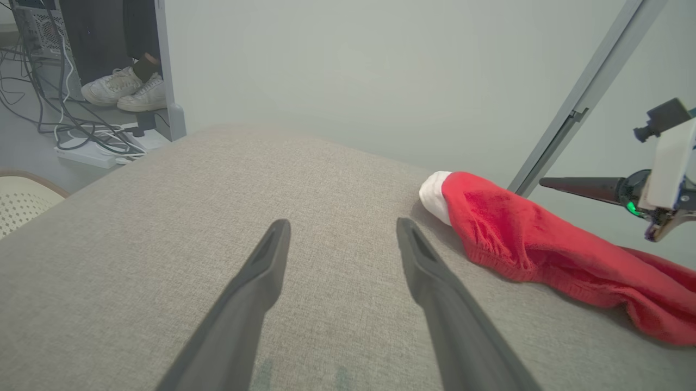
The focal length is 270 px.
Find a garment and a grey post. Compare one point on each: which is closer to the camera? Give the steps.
Garment: pixel (517, 244), depth: about 23.5 cm
Grey post: pixel (586, 92), depth: about 57.4 cm
Depths: 23.5 < 57.4
Answer: garment
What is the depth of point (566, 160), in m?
0.659
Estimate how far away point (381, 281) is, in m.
0.220
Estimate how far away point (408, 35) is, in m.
0.560
